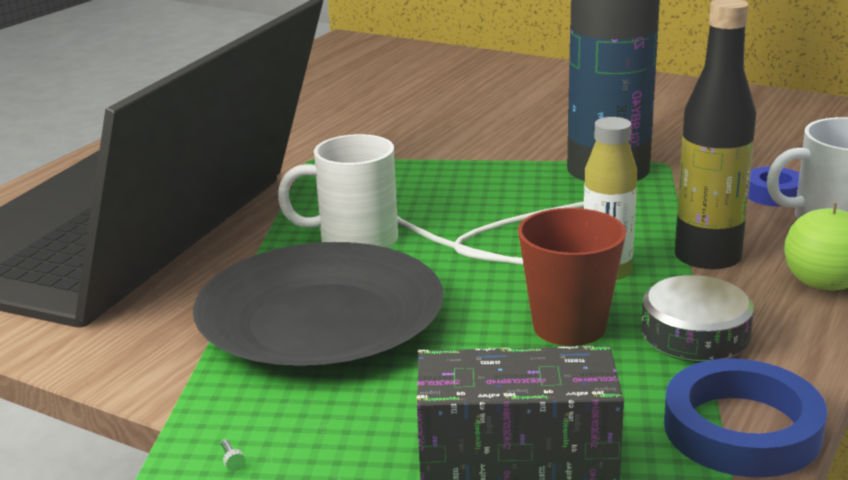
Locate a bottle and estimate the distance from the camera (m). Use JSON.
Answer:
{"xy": [717, 148], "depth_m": 0.963}

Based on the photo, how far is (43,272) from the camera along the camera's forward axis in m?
1.028

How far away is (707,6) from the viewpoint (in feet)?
4.733

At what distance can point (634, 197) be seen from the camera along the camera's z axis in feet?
3.209

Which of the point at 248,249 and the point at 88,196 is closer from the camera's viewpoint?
the point at 248,249

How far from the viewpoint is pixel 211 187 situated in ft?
3.522

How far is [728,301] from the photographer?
892 mm

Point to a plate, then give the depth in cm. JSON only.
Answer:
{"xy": [318, 303], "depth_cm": 97.5}

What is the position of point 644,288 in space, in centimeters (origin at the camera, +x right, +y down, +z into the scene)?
(19.0, 4.2, 98.7)

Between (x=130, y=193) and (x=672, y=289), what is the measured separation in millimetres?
443

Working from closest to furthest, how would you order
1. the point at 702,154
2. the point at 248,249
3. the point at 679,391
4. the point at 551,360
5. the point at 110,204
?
the point at 551,360 < the point at 679,391 < the point at 110,204 < the point at 702,154 < the point at 248,249

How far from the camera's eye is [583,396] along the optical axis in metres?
0.717

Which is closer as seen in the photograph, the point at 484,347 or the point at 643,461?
the point at 643,461

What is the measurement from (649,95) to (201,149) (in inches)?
17.92

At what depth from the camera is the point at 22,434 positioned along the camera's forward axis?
2.073 meters

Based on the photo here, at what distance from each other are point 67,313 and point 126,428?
0.517 ft

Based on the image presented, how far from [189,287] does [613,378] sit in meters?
0.440

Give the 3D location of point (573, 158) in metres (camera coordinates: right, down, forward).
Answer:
(0.157, -0.086, 1.200)

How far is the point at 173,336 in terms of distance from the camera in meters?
0.944
